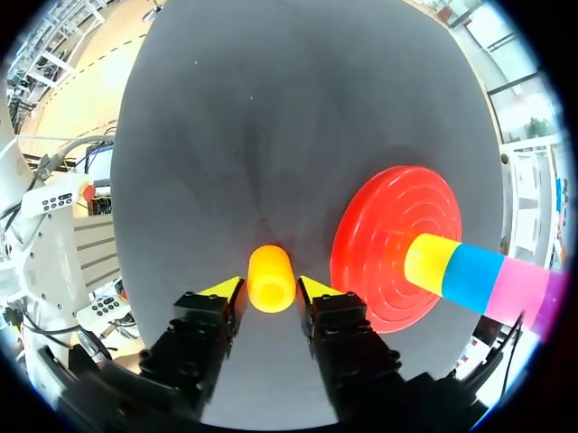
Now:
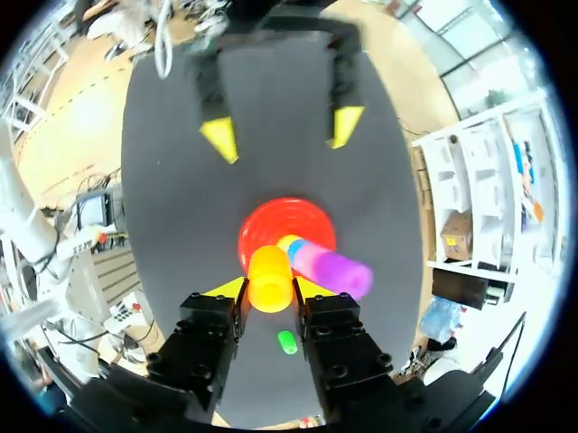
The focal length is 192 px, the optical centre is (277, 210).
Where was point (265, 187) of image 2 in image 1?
[391, 138]
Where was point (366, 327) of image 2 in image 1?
[428, 362]
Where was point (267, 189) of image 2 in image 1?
[394, 144]
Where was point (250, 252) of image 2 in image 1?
[363, 257]
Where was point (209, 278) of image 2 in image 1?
hidden
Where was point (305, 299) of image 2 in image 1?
on the gripper
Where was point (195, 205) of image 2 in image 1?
[254, 138]
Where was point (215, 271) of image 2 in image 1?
hidden
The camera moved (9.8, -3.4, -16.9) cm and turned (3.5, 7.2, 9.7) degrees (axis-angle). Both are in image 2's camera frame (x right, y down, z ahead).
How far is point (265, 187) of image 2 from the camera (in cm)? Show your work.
In image 1: (391, 138)
Lens distortion: too large to triangulate
Depth ≈ 33.6 cm
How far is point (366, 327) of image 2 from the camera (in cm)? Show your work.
In image 1: (428, 362)
Lens distortion: too large to triangulate
Depth ≈ 38.0 cm
